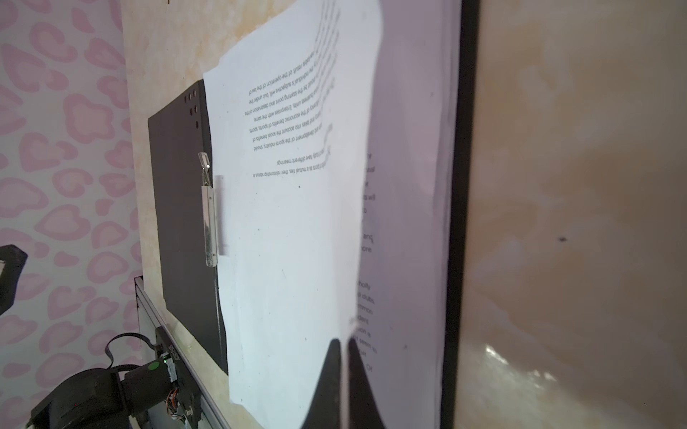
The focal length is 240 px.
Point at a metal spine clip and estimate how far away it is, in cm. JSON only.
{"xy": [208, 192], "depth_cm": 23.9}
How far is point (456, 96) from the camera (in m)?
0.095
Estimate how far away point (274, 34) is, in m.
0.164
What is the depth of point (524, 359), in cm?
9.1
